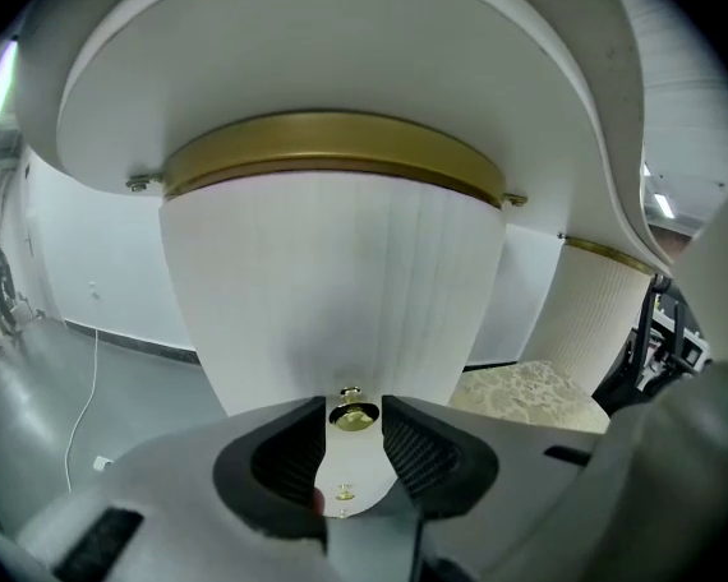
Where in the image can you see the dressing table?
(326, 55)

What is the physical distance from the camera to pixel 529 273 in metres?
0.670

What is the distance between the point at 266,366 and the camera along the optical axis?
92mm

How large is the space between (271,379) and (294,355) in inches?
0.93

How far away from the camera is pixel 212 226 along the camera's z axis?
6.5 cm

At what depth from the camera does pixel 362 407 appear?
0.094 m

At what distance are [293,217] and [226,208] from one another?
28 mm

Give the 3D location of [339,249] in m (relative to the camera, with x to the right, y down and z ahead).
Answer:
(-0.010, -0.017, 0.076)

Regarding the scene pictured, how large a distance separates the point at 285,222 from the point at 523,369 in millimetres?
526

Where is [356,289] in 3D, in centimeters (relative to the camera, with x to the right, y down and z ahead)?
(-0.3, -0.1, 8.4)

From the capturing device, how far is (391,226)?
75 mm

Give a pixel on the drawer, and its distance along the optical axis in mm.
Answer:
[326, 296], 83 mm

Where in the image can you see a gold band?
[326,143]

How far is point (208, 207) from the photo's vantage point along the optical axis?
62 millimetres

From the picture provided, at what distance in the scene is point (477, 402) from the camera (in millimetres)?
284

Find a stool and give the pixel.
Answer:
[534,392]

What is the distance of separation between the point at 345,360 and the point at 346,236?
0.062m

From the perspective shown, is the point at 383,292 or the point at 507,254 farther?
the point at 507,254

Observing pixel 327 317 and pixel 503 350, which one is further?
pixel 503 350

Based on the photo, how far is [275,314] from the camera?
0.083 m

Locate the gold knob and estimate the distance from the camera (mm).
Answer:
[354,419], 92 mm
